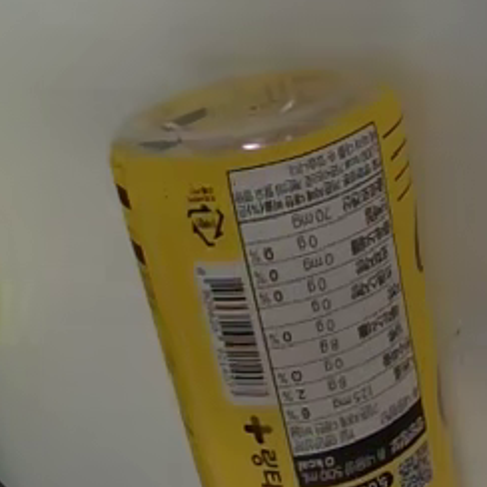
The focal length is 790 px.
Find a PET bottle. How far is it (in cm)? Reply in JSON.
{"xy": [310, 392], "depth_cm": 15.7}
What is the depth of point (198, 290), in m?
0.154
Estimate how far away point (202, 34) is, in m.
0.211
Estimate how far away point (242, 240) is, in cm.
14.7
